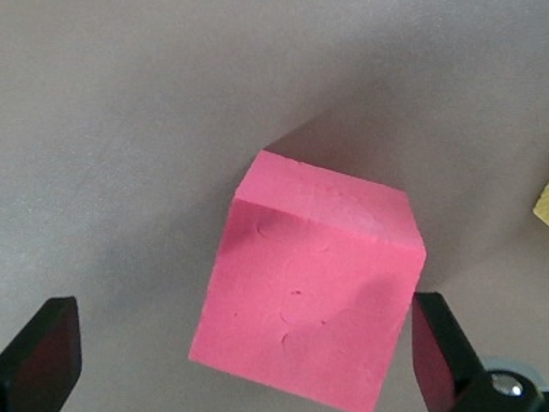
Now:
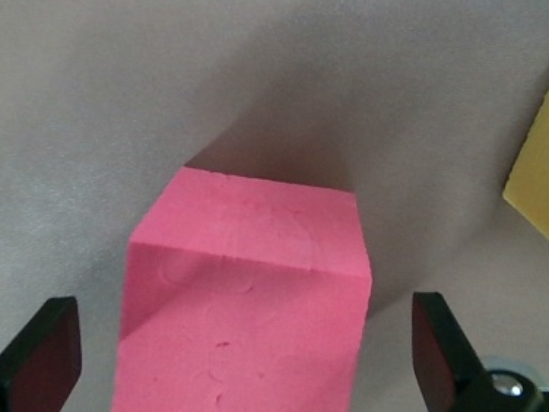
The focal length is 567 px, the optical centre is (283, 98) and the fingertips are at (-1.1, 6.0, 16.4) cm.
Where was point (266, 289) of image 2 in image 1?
[338, 252]
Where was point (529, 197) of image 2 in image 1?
out of view
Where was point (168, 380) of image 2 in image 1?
[246, 316]
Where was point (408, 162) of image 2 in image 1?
[454, 172]
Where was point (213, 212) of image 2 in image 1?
[294, 187]
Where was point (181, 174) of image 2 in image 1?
[262, 155]
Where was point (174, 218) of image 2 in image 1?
[265, 186]
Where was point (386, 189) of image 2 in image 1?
[433, 192]
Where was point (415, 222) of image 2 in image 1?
[455, 224]
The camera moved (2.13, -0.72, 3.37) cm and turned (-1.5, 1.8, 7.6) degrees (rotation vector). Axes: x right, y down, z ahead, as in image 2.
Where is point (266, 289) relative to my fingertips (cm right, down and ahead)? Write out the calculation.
Match in image 1: (338, 252)
Lens distortion: small
Without the rotation = (338, 252) rotated by (1.5, -1.8, -7.6) degrees = (339, 228)
Disparity in x = 339 − 266 = 73 px
Pixels from centre = 339 − 283 = 56 px
Depth = (focal length × move right − pixels from centre × move ahead) / disparity = (567 × 2.13 − 56 × 3.37) / 73 = (1207.71 − 188.72) / 73 = 1018.99 / 73 = 14.0 cm
Right of the camera = (x − centre x) × depth / focal length = (266 − 283) × 14.0 / 567 = -0.4 cm
Down from the camera = (y − centre y) × depth / focal length = (289 − 98) × 14.0 / 567 = 4.7 cm
Offset = (right, down, depth) − fingertips = (-0.4, 4.7, 14.0) − (-1.1, 6.0, 16.4) = (0.7, -1.3, -2.4) cm
Is that point where the fingertips would close? maybe
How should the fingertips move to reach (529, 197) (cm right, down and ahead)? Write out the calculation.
Match in image 1: out of view, so can't triangulate
Depth by eye ≈ 17.0 cm
Right of the camera = (x − centre x) × depth / focal length = (529 − 283) × 17.0 / 567 = 7.4 cm
Down from the camera = (y − centre y) × depth / focal length = (197 − 98) × 17.0 / 567 = 3.0 cm
Offset = (right, down, depth) − fingertips = (7.4, 3.0, 17.0) − (-1.1, 6.0, 16.4) = (8.5, -3.0, 0.6) cm
Is that point where the fingertips would close? no
